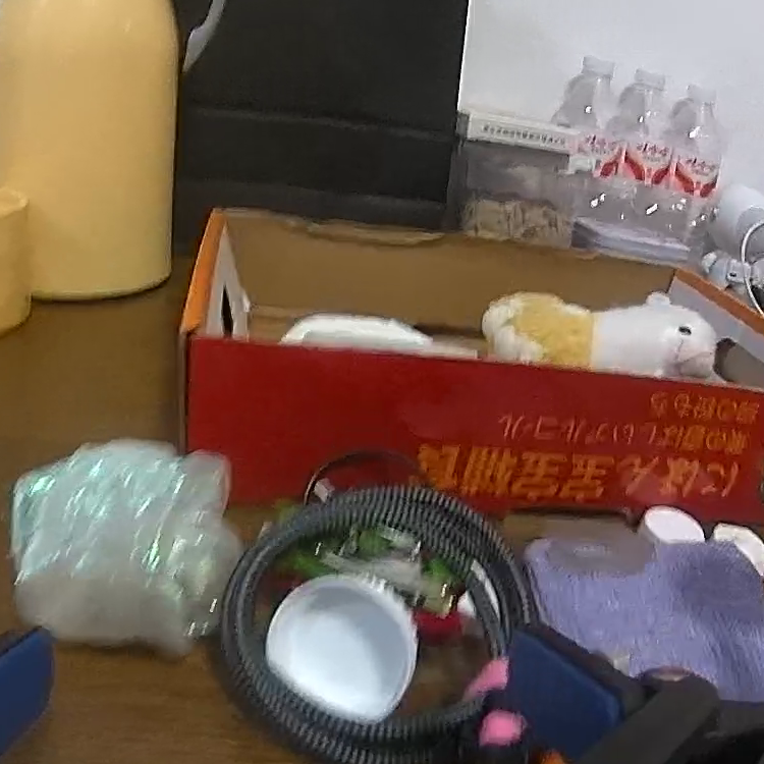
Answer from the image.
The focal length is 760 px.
Which way should the crumpled wrapper be pushed to move it toward the middle of the photo, left or right? Right
If the items were numbered upward starting from the bottom of the picture, which of the plush toy or the crumpled wrapper gets the larger number? The plush toy
Quick one: tapping the plush toy to move it farther from the crumpled wrapper. right or left side, as seen in the image? Left
